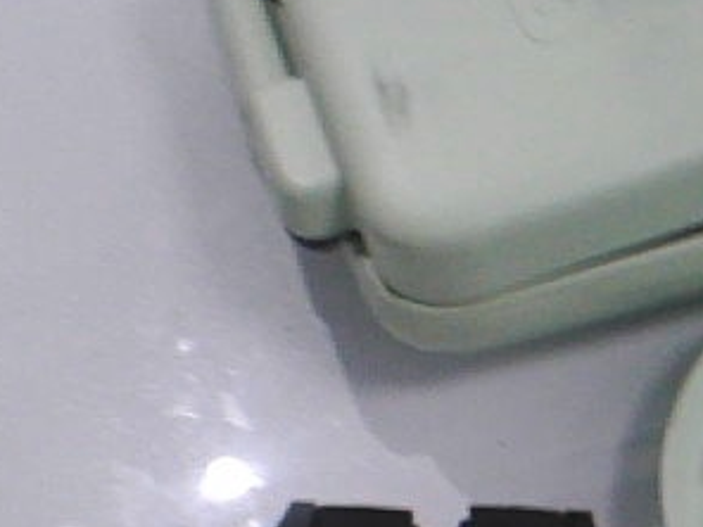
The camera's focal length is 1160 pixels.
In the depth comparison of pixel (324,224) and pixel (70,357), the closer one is pixel (324,224).
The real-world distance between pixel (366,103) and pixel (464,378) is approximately 4.2 inches.
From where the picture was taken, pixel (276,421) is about 16.1 inches away.
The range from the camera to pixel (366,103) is 14.3 inches.
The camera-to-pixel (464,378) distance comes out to 16.1 inches.
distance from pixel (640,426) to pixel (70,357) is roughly 8.2 inches
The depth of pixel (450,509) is 14.9 inches.
